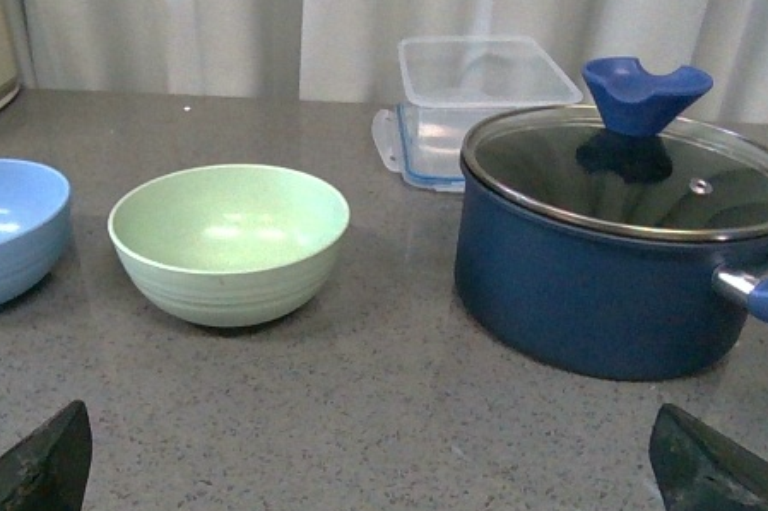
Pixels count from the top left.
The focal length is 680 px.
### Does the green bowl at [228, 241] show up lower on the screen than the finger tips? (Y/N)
N.

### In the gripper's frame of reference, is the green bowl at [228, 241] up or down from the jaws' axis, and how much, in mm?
In the end effector's frame, the vertical correction needed to align with the green bowl at [228, 241] is 134 millimeters down.

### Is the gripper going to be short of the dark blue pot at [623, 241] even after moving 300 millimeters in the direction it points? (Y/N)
N

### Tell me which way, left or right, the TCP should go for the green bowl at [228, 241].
For alignment with the green bowl, the direction of travel is left.

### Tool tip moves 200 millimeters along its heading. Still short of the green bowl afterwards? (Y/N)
Y

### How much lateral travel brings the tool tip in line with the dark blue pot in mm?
In the left-right direction, the dark blue pot is displaced from the claw by 131 millimeters right.

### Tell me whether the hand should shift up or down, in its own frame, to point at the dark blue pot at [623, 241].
In the tool frame, pointing straight at the dark blue pot at [623, 241] requires the gripper to move down.

